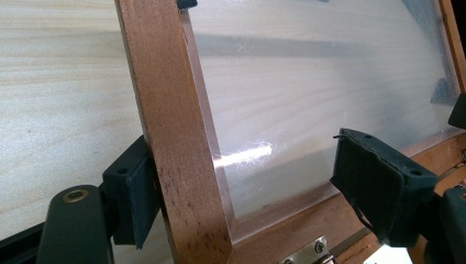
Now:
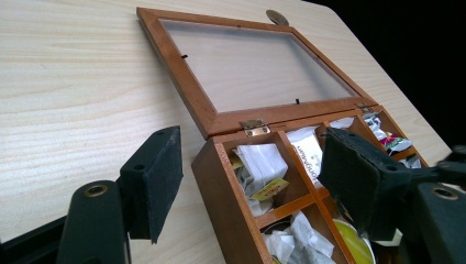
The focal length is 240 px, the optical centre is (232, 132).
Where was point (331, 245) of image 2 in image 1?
out of view
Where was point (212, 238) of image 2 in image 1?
out of view
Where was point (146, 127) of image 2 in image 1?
hidden
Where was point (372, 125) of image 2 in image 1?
out of view
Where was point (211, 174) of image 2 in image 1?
out of view
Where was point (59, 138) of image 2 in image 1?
out of view
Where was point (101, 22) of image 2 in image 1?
out of view
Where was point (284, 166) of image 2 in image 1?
out of view
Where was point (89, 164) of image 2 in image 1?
out of view
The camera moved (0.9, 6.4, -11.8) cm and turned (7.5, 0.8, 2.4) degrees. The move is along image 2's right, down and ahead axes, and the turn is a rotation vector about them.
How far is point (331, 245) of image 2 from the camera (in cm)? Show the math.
In image 1: out of view, so can't triangulate
Estimated depth ~ 16.9 cm
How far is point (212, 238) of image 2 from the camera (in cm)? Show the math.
In image 1: out of view, so can't triangulate
Estimated depth ~ 18.4 cm
